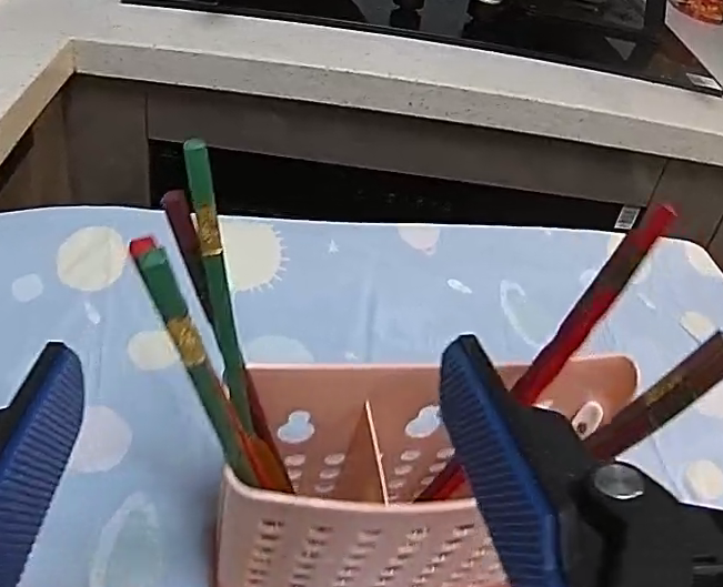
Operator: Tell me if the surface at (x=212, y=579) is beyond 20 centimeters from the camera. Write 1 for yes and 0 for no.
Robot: 1
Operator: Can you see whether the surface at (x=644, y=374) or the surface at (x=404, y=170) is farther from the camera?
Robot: The surface at (x=404, y=170)
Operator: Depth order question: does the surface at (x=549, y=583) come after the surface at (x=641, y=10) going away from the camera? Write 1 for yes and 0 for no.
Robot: 0
